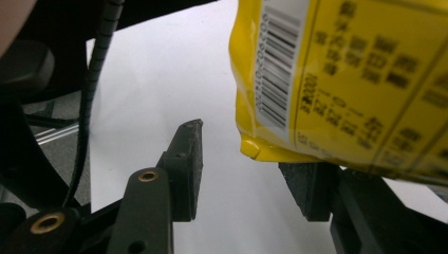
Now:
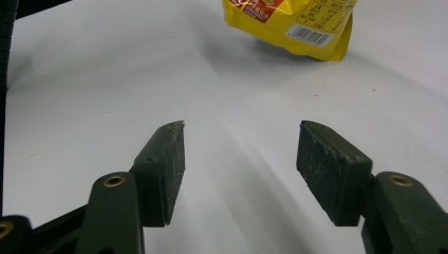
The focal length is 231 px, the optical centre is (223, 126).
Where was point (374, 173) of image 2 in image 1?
hidden
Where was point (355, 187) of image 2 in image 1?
on the gripper
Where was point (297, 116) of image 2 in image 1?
hidden
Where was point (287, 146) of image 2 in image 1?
hidden
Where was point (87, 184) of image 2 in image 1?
hidden
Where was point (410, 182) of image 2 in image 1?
on the gripper
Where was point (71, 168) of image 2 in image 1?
hidden
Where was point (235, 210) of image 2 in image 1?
[267, 243]
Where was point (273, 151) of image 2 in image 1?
hidden
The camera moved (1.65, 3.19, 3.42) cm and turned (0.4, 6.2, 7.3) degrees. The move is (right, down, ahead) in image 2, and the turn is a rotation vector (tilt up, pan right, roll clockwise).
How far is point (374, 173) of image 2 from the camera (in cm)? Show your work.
In image 1: hidden, so can't triangulate
Depth by eye: about 12.5 cm
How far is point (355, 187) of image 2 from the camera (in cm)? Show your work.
In image 1: it moves with the camera, so can't triangulate
Depth by eye: about 6.8 cm
